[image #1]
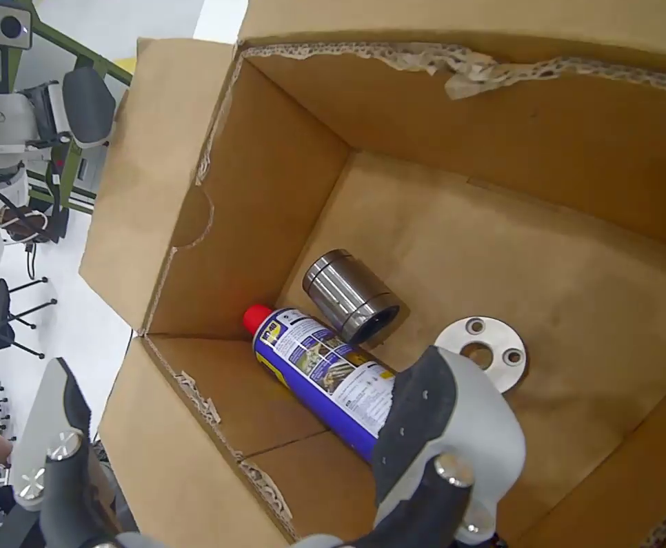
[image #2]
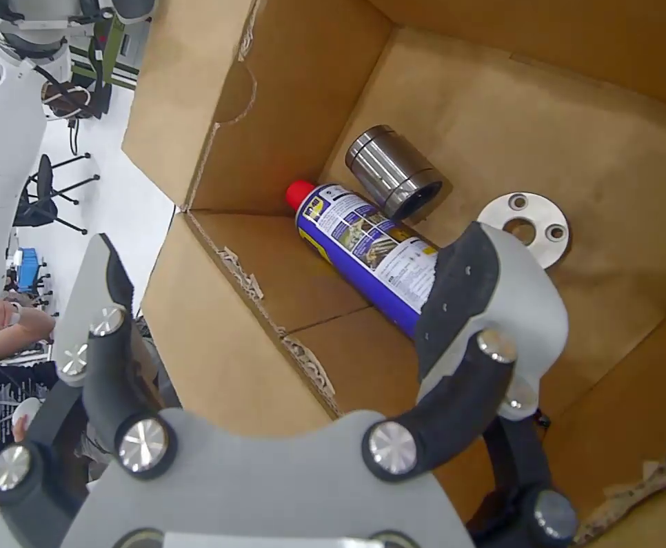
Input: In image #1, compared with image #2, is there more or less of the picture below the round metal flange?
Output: Less
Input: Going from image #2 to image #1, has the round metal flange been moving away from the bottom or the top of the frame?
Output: The top
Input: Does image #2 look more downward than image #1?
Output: Yes
